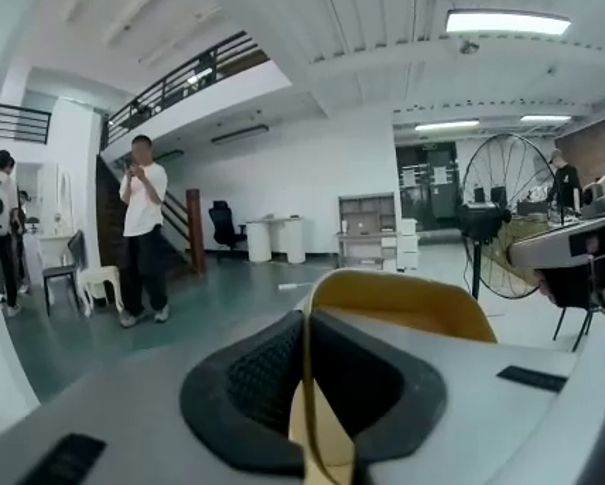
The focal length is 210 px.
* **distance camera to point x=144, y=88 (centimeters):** 411.2
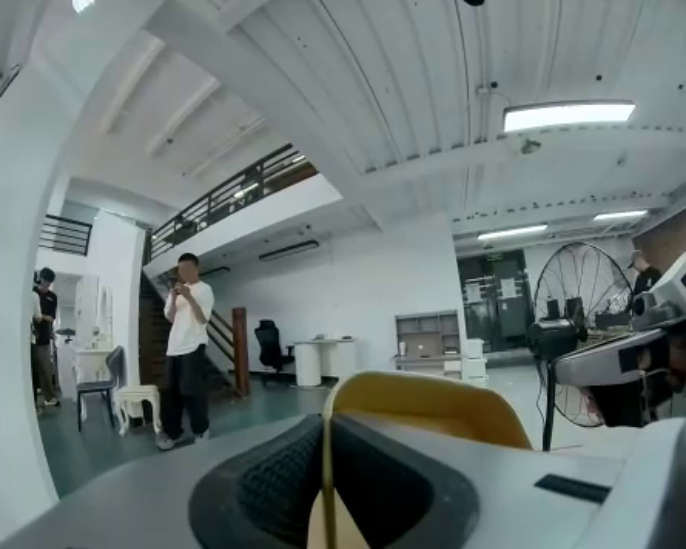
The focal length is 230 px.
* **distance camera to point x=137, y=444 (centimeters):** 116.0
